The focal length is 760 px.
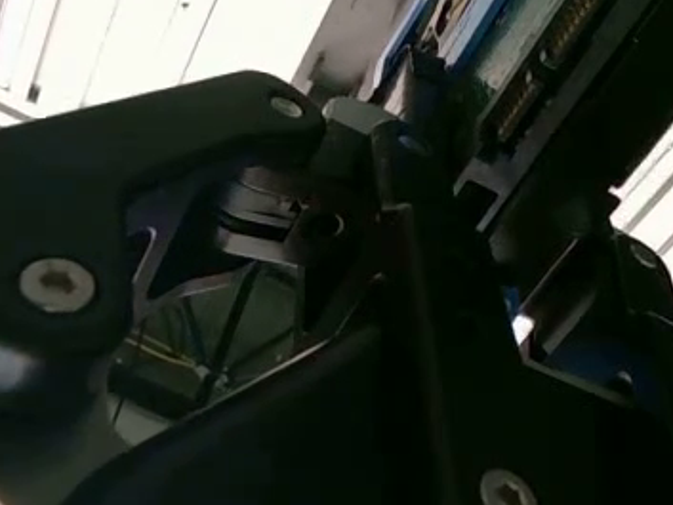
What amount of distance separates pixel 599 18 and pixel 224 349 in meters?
1.594

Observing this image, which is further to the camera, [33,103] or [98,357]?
[33,103]

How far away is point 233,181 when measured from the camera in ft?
0.346

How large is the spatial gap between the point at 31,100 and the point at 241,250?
586 mm

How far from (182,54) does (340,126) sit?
0.498 meters

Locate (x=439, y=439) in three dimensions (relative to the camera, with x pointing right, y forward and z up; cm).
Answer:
(0.9, 6.9, -1.7)

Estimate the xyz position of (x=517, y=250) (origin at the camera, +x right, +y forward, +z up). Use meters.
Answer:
(0.031, 0.130, 0.000)

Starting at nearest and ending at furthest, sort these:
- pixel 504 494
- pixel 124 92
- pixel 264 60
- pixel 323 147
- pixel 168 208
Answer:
pixel 504 494 → pixel 168 208 → pixel 323 147 → pixel 264 60 → pixel 124 92

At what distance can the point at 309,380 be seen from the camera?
0.078 m

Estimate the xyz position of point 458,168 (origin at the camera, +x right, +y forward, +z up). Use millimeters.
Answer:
(21, 128, 14)

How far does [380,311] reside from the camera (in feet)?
0.298

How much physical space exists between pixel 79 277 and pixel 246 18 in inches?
20.31

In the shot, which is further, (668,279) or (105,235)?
(668,279)

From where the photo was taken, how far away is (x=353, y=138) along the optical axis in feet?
0.393

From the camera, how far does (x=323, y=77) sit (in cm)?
56.8

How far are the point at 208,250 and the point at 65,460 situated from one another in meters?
0.043

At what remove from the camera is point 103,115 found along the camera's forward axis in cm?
9.4

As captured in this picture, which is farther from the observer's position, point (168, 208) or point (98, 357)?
point (168, 208)

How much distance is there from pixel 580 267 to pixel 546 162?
18 mm

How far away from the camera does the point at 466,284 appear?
88 millimetres

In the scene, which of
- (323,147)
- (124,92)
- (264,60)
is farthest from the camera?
(124,92)

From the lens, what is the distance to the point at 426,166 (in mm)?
111

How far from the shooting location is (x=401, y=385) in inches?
3.10
